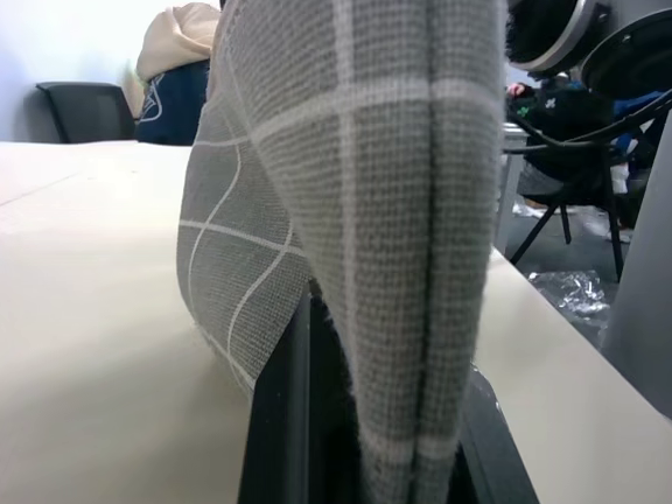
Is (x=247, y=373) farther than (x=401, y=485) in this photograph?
Yes

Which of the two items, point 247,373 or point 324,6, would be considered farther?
point 247,373

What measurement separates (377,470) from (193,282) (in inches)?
3.76

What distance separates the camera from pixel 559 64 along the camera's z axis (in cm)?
28.4

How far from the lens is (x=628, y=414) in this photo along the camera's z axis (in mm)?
194

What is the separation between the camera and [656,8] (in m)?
0.25

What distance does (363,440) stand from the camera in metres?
0.06

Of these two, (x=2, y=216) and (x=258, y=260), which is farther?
(x=2, y=216)

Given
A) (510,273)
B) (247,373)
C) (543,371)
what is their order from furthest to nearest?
(510,273), (543,371), (247,373)

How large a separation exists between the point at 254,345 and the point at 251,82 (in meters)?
0.06

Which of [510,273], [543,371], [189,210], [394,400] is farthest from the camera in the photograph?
[510,273]

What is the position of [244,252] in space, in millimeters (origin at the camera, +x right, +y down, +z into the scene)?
(-23, 0, 115)

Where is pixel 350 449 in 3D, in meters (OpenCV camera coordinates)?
(0.002, 0.027, 0.062)

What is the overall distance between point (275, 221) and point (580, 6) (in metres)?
0.25

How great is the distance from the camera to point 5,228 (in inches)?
13.46

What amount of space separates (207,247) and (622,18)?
0.27 m

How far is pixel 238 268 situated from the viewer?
0.12 metres

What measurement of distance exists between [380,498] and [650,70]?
0.31 metres

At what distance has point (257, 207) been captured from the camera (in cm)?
11.4

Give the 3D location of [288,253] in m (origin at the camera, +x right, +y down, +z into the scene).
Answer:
(-0.010, 0.000, 0.101)

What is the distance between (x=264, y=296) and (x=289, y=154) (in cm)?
4.7

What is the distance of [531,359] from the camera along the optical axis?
0.752 feet

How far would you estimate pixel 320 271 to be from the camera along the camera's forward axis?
0.06 metres
